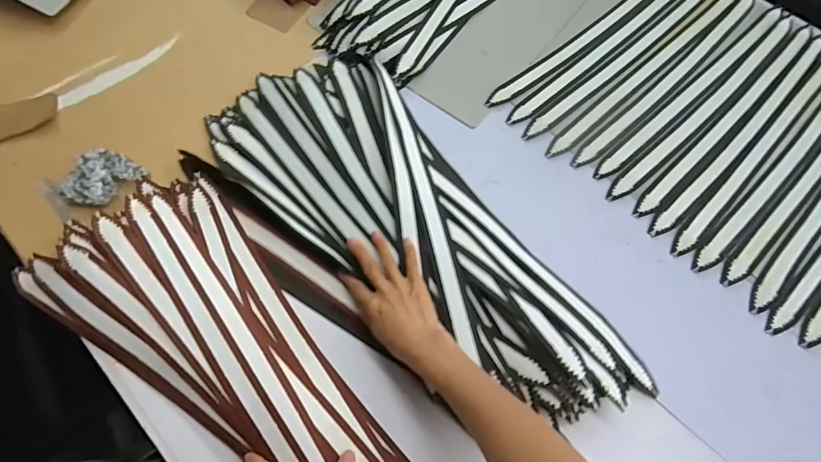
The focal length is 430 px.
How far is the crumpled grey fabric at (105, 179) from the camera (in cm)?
59.5
